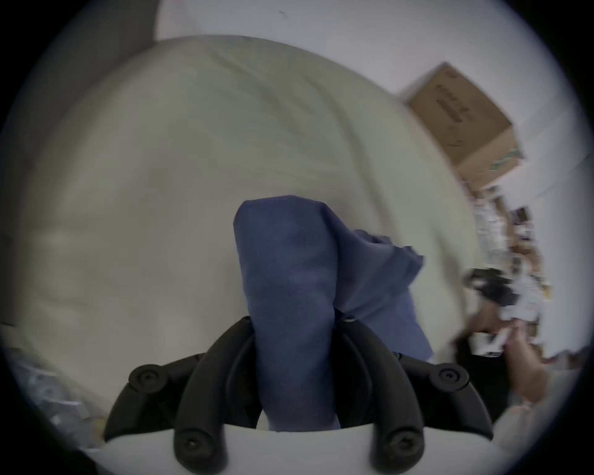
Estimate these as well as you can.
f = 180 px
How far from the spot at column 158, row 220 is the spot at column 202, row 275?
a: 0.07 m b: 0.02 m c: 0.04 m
a
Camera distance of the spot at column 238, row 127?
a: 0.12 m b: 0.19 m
b
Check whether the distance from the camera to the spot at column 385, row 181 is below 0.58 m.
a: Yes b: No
a
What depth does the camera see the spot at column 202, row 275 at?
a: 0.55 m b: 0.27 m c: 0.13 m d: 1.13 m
c
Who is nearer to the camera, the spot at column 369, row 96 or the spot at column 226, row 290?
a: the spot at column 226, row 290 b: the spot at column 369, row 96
a
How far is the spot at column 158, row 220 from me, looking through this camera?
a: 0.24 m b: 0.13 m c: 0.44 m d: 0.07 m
b
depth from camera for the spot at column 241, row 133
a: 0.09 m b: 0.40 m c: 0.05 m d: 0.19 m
d
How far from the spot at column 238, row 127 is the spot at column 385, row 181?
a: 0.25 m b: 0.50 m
a
